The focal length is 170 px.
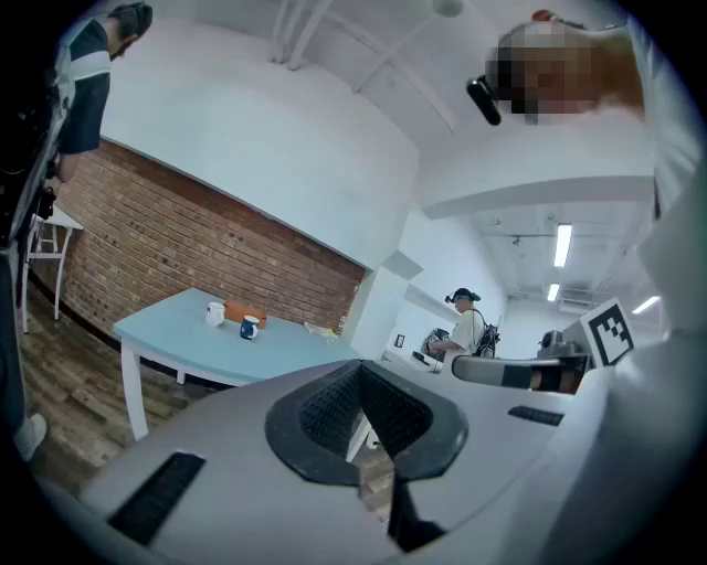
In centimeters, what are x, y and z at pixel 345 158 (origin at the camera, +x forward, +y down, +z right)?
(120.3, -102.2, -8.8)

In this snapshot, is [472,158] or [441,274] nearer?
[472,158]

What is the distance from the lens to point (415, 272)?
152.2cm

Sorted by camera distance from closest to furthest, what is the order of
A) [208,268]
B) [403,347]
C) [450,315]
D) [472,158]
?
[208,268] < [472,158] < [403,347] < [450,315]

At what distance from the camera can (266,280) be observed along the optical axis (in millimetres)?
1137

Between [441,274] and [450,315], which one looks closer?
[441,274]

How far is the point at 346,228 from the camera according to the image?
1.278 meters

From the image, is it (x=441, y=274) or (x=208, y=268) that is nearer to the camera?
(x=208, y=268)

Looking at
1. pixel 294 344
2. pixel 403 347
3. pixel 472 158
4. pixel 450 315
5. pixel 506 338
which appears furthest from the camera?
pixel 506 338

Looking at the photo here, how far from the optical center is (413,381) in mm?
77

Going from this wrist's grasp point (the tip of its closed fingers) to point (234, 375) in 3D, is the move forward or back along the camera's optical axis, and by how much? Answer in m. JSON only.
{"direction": "forward", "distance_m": 0.301}

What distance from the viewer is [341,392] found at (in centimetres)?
8.2

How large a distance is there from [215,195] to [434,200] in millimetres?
1759

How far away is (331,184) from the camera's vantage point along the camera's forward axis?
3.855 feet

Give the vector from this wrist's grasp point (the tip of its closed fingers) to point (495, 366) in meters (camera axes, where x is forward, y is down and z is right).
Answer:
(0.006, 0.025, 0.119)

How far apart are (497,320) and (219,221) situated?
232.72 inches

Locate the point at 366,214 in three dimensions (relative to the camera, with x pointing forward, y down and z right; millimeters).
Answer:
(1357, -565, 87)

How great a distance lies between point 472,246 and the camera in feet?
8.169

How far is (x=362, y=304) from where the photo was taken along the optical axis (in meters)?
1.422

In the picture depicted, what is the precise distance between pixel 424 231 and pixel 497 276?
353.9cm

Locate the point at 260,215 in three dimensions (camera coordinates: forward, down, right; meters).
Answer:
(1.064, -0.472, -0.689)

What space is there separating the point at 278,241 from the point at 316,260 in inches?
13.02

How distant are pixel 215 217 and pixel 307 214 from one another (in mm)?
650

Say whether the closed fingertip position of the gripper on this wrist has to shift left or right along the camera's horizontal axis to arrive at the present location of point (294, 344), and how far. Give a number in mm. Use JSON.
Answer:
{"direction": "left", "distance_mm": 340}

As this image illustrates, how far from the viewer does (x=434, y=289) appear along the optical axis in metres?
1.943

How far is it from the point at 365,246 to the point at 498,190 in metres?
1.132

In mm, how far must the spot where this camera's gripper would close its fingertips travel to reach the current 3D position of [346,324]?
1422
